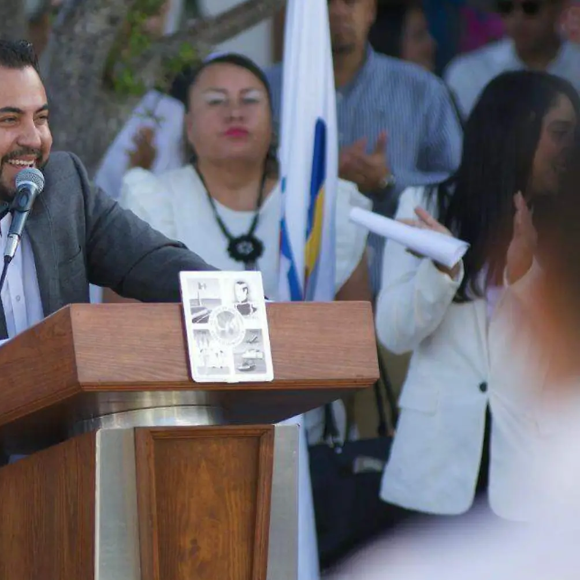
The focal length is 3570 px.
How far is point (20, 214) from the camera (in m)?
8.031
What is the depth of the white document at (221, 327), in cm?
702.3
